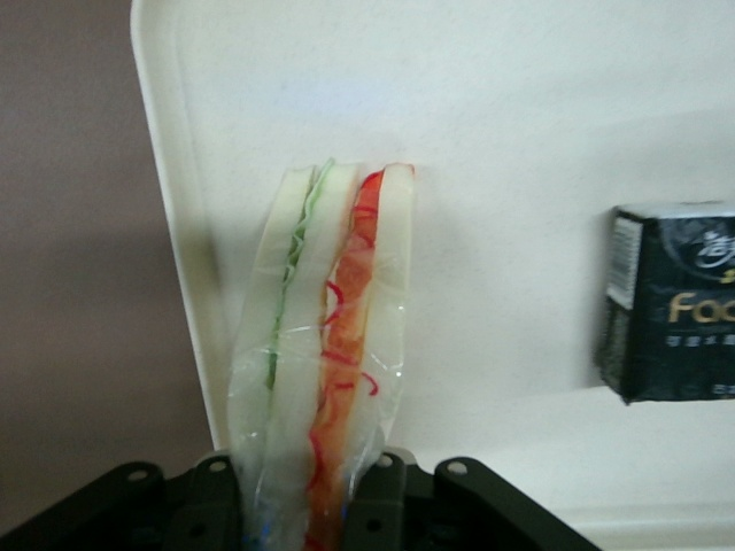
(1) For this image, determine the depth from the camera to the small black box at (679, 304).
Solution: Its depth is about 15.6 centimeters.
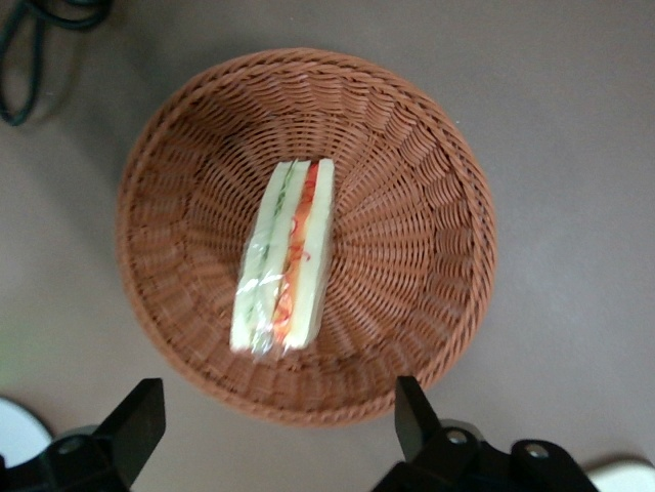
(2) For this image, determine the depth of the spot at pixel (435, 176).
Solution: Its depth is about 30.2 centimeters.
